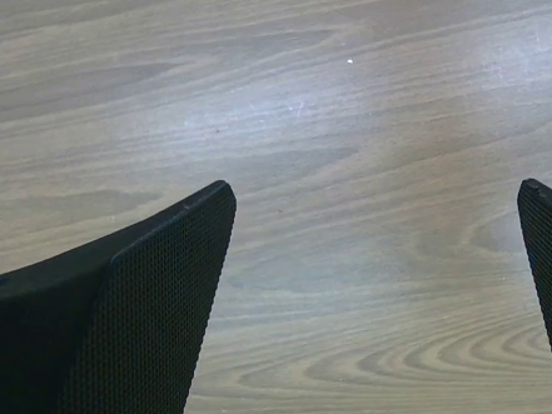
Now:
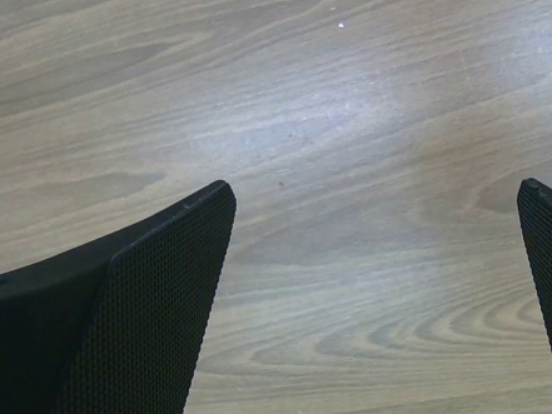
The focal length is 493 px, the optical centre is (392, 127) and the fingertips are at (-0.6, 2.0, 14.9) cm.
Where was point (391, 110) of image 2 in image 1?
[394, 147]
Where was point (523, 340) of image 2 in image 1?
[507, 371]
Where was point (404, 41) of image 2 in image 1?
[411, 82]
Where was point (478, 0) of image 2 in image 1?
[485, 48]
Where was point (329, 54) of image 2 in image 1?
[336, 88]
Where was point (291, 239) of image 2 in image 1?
[286, 266]
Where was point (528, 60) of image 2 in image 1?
[528, 109]
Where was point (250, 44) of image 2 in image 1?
[257, 72]
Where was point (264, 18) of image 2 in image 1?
[273, 47]
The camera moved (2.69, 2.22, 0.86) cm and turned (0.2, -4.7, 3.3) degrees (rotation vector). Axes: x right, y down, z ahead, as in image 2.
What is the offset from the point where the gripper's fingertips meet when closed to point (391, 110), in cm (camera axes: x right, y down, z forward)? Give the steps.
In image 1: (394, 147)
Lens distortion: small
With the camera's turn undone = (394, 147) rotated by (-0.2, 4.7, -3.3) degrees = (436, 147)
Disparity in x = 436 − 391 = 45 px
Pixels from centre = 436 − 392 = 44 px
Depth = (focal length × move right − pixels from centre × move ahead) ÷ disparity = (493 × 2.69 − 44 × 0.86) ÷ 45 = (1326.17 − 37.84) ÷ 45 = 1288.33 ÷ 45 = 28.6 cm
Right of the camera = (x − centre x) × depth ÷ focal length = (391 − 392) × 28.6 ÷ 493 = -0.1 cm
Down from the camera = (y − centre y) × depth ÷ focal length = (110 − 127) × 28.6 ÷ 493 = -1.0 cm
From the fingertips = (right, down, depth) − fingertips = (-0.1, -1.0, 28.6) − (-0.6, 2.0, 14.9) = (0.5, -3.0, 13.7) cm
Is that point where the fingertips would close? no
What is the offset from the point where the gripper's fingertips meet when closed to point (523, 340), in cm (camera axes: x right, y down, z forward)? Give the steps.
In image 1: (507, 371)
Lens distortion: small
With the camera's turn undone = (507, 371) rotated by (-0.2, 4.7, -3.3) degrees = (565, 371)
Disparity in x = 565 − 523 = 42 px
Pixels from centre = 565 − 392 = 173 px
Depth = (focal length × move right − pixels from centre × move ahead) ÷ disparity = (493 × 2.69 − 173 × 0.86) ÷ 42 = (1326.17 − 148.78) ÷ 42 = 1177.39 ÷ 42 = 28.0 cm
Right of the camera ≈ 7.5 cm
Down from the camera ≈ 12.3 cm
From the fingertips = (right, down, depth) − fingertips = (7.5, 12.3, 28.0) − (-0.6, 2.0, 14.9) = (8.1, 10.3, 13.1) cm
Is that point where the fingertips would close? no
